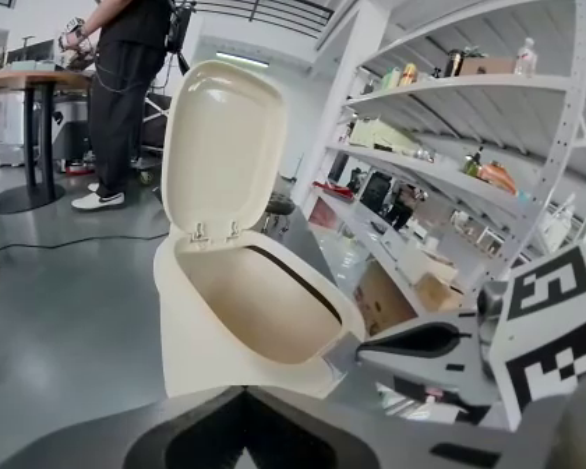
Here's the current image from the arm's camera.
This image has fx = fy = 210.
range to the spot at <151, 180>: 1.576 m
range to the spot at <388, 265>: 0.914 m
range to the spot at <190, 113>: 0.224 m
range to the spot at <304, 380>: 0.153 m
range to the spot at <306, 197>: 2.445 m
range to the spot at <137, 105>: 0.893 m
